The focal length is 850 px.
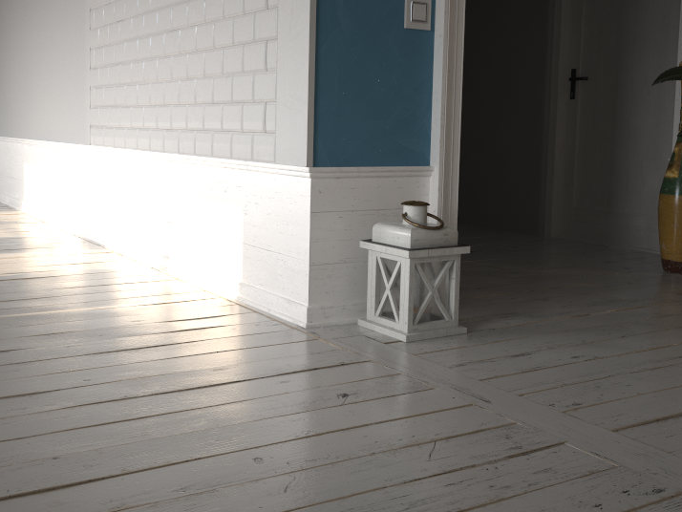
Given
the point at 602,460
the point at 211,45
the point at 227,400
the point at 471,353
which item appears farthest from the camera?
the point at 211,45

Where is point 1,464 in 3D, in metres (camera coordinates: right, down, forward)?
(-0.74, 0.45, 1.83)

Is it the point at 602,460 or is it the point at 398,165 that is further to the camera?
the point at 398,165

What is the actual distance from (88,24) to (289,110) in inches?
101

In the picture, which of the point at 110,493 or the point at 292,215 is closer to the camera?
the point at 110,493

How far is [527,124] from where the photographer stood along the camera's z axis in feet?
19.9

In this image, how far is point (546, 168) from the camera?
600 centimetres

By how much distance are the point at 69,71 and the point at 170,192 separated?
195 centimetres

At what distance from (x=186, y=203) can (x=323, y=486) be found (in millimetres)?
2474

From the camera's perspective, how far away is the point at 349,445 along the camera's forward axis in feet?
6.61

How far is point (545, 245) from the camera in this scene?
18.3 ft

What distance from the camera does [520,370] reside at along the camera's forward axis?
2.69 m

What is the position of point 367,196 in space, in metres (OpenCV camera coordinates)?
(0.10, -0.23, 3.23)

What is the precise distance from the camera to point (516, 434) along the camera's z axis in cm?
214

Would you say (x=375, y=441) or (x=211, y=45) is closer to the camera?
(x=375, y=441)

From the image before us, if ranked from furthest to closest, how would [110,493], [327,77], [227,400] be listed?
1. [327,77]
2. [227,400]
3. [110,493]

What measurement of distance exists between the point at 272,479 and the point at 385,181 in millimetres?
1674

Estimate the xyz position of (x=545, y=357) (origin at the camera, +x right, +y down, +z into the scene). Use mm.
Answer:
(670, 331, 2837)

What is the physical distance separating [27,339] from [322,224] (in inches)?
43.9

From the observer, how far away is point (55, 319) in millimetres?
3150

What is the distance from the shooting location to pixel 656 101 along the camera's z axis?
17.5 ft

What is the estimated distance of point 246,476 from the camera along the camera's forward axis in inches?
71.8

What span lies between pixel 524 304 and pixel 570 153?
252 centimetres
